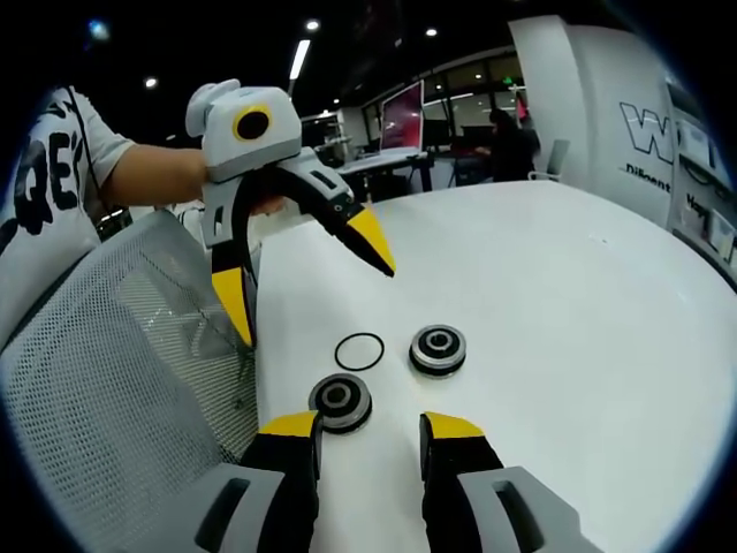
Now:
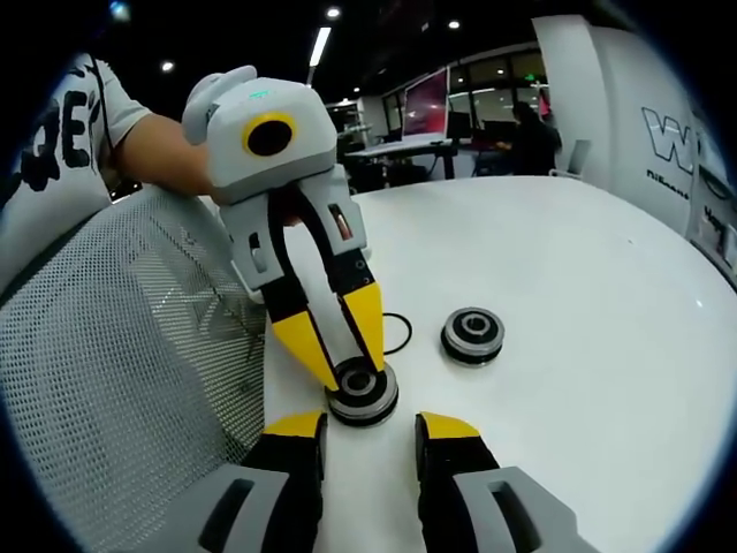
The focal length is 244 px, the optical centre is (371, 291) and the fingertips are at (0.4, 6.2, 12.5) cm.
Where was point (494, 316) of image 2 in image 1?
[457, 331]
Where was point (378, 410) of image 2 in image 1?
[353, 419]
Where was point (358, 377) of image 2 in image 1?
[336, 391]
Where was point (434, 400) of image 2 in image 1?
[405, 409]
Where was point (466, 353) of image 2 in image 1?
[431, 367]
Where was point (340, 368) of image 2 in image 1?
[320, 384]
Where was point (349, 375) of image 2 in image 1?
[328, 389]
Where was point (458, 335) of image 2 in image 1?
[423, 352]
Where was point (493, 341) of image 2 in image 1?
[455, 355]
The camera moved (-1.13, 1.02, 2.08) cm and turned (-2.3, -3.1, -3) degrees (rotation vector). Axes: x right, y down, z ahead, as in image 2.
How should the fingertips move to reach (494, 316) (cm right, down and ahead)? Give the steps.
In image 1: (457, 331)
Lens distortion: too large to triangulate
Estimated depth: about 15.4 cm
Right of the camera: about 8.6 cm
Down from the camera: about 1.7 cm
From the fingertips = (right, down, depth) - fingertips = (8.6, 1.7, 15.4) - (0.4, 6.2, 12.5) = (8.2, -4.5, 2.9) cm
Between the fingers? no
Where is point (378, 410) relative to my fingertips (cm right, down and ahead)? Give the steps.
In image 1: (353, 419)
Lens distortion: too large to triangulate
Estimated depth: about 11.7 cm
Right of the camera: about 0.4 cm
Down from the camera: about 6.2 cm
From the fingertips = (right, down, depth) - fingertips = (0.4, 6.2, 11.7) - (0.4, 6.2, 12.5) = (0.0, 0.0, -0.8) cm
Between the fingers? yes
